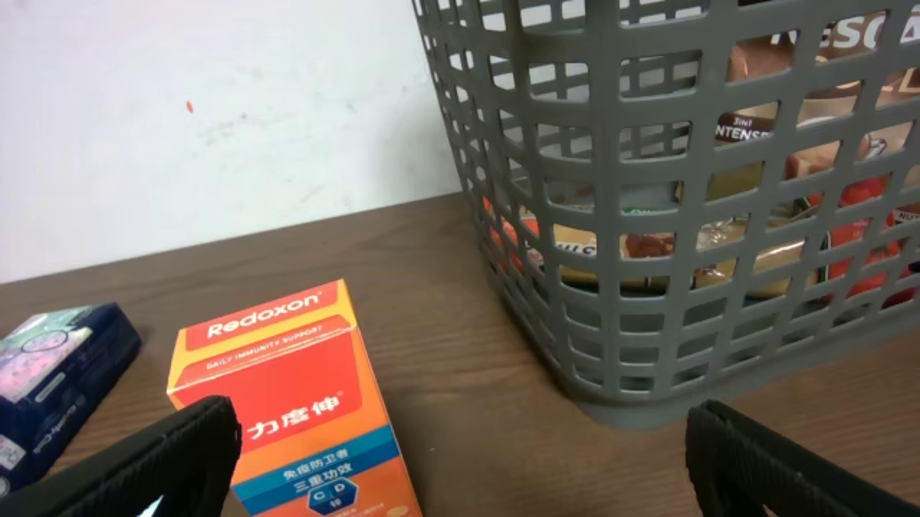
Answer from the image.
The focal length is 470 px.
fingers -> the basket located at x=682, y=178: lateral, vertical, depth? A rough figure will do. Right by 80 mm, up by 24 mm, forward by 95 mm.
What's the lateral misalignment of the orange box located at x=276, y=356 relative to the jaws? A rough figure will do. Left by 67 mm.
